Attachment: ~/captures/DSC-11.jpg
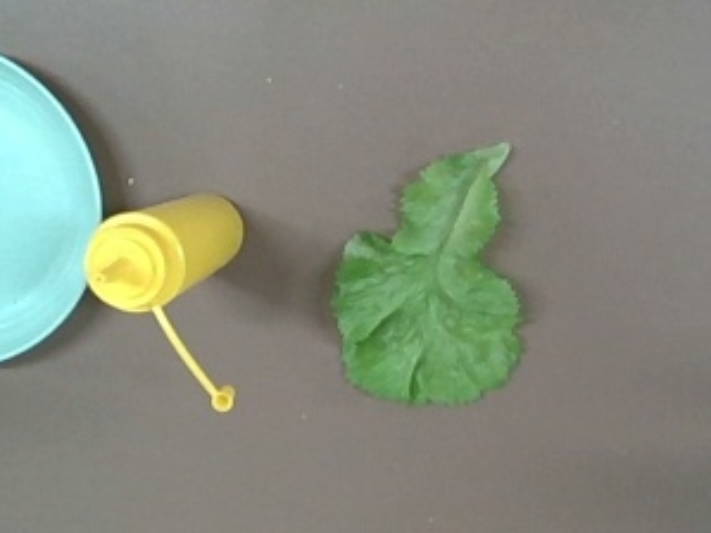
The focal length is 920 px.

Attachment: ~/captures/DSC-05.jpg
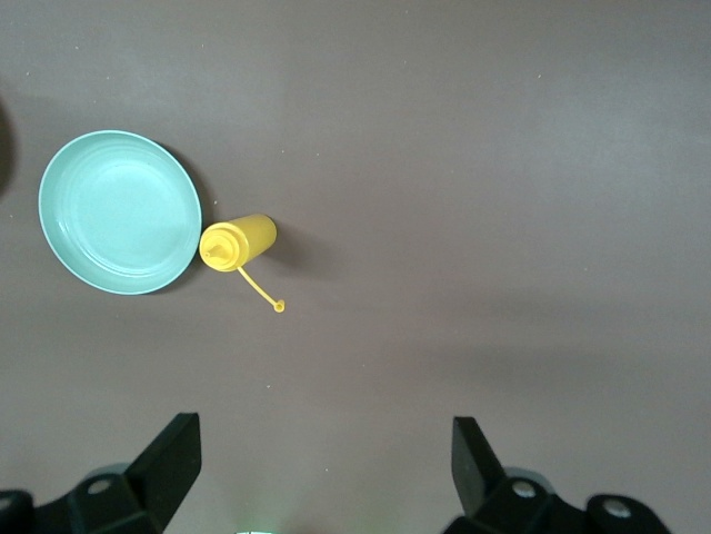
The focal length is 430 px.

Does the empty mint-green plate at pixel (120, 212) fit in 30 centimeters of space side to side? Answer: Yes
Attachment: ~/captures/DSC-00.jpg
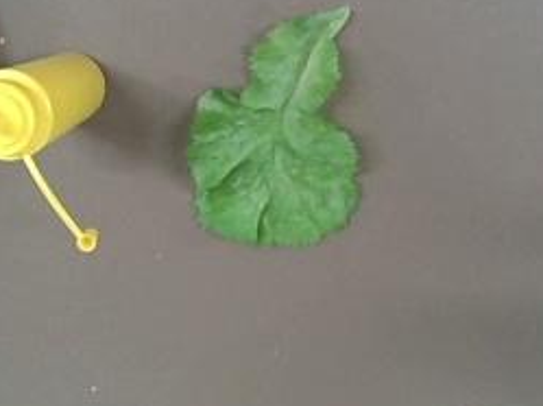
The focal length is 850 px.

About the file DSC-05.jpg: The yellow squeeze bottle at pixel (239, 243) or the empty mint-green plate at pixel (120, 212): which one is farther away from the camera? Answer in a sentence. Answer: Comparing the yellow squeeze bottle at pixel (239, 243) with the empty mint-green plate at pixel (120, 212), the object at greater depth is the empty mint-green plate.
